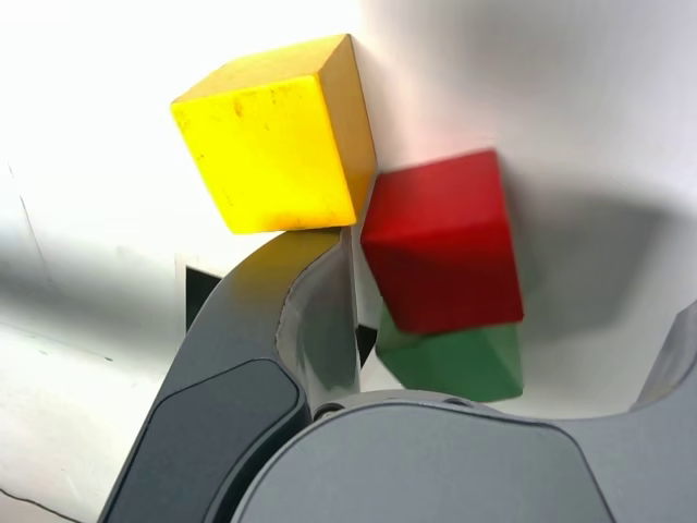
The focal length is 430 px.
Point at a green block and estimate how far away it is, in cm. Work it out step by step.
Location: (463, 357)
Edge pixels: (375, 346), (521, 365)
Size in pixels = √((521 - 375)² + (365 - 346)²) = 147 px
Actual size ≈ 5.1 cm
Distance from the camera = focal length × actual size / size in pixels = 430 × 5.1 / 147 = 14.9 cm
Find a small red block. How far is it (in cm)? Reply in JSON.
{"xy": [445, 242], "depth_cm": 11.4}
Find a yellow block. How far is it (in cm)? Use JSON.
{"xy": [274, 134], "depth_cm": 10.0}
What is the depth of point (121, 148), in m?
0.16
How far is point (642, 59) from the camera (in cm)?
11.1
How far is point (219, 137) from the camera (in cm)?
10.3
